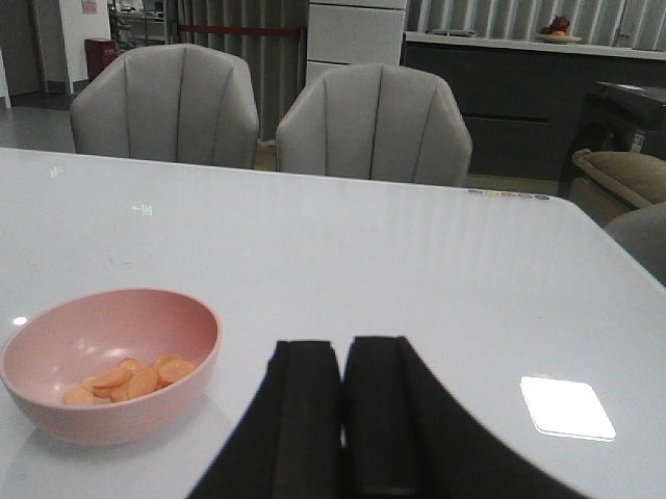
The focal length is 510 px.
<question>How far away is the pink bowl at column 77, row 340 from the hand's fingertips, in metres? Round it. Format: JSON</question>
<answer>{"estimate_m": 0.32}</answer>
